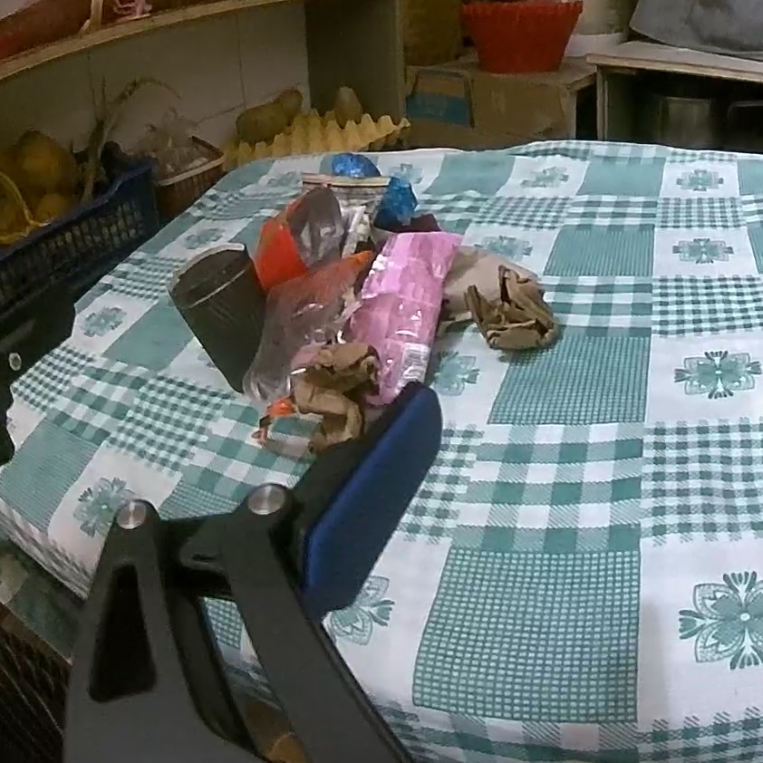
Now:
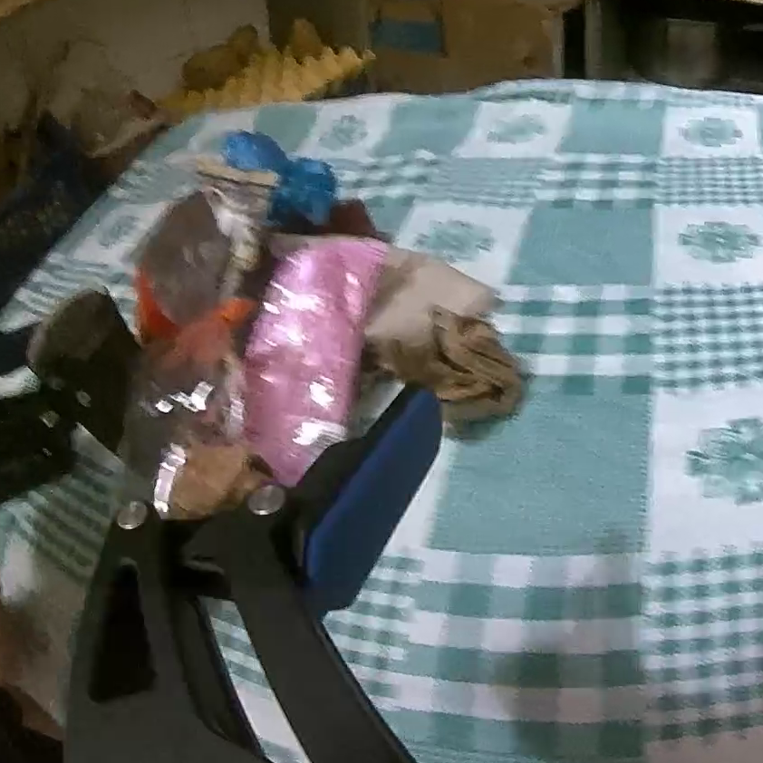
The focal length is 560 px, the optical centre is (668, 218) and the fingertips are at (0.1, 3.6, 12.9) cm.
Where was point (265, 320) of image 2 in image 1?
[374, 274]
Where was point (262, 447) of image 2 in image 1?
[375, 350]
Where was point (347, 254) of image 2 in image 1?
[433, 238]
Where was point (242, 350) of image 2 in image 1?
[357, 291]
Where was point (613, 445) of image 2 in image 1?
[622, 364]
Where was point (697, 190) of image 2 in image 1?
[687, 219]
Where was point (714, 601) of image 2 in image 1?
[692, 451]
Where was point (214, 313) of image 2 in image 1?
[339, 263]
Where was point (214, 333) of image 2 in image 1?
[338, 276]
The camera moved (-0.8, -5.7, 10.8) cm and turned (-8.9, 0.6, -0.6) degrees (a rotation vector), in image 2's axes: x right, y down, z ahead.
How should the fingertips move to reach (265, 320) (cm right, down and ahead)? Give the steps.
In image 1: (374, 274)
Lens distortion: too large to triangulate
Estimated depth ~ 18.9 cm
Right of the camera ~ -17.1 cm
Down from the camera ~ 4.3 cm
From the fingertips = (right, down, depth) - fingertips = (-17.1, 4.3, 18.9) - (0.1, 3.6, 12.9) = (-17.2, 0.7, 6.0) cm
Between the fingers? no
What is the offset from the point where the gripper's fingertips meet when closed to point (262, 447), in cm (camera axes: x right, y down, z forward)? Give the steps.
In image 1: (375, 350)
Lens distortion: too large to triangulate
Estimated depth ~ 16.4 cm
Right of the camera ~ -16.1 cm
Down from the camera ~ 9.1 cm
From the fingertips = (right, down, depth) - fingertips = (-16.1, 9.1, 16.4) - (0.1, 3.6, 12.9) = (-16.2, 5.5, 3.5) cm
Between the fingers? no
